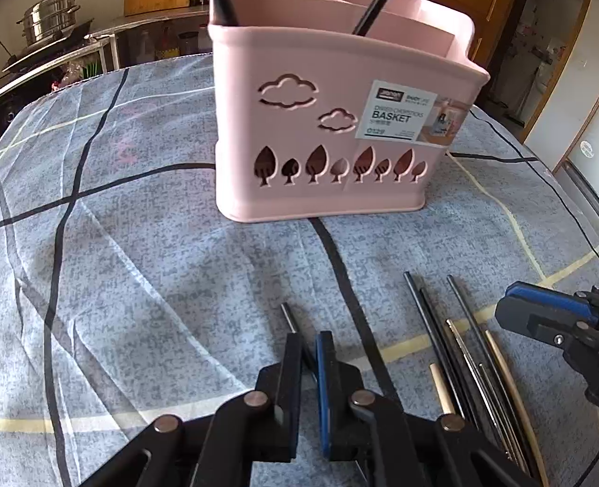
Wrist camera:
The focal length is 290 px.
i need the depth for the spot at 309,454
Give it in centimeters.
approximately 9.4 centimeters
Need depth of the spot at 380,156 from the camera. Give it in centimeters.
approximately 15.6 centimeters
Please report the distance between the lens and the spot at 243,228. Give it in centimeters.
approximately 16.2 centimeters
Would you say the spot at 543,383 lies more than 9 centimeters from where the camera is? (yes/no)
yes
